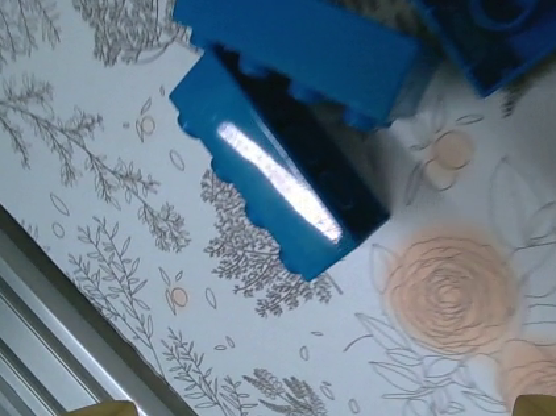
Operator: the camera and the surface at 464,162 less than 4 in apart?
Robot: Nope.
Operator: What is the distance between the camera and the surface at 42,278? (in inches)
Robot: 9 in.
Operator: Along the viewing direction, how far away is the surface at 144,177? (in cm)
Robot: 19 cm.
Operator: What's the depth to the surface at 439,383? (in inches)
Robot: 6 in.
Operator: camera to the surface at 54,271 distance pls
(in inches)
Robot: 9 in.
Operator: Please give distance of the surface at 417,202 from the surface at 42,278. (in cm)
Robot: 17 cm.
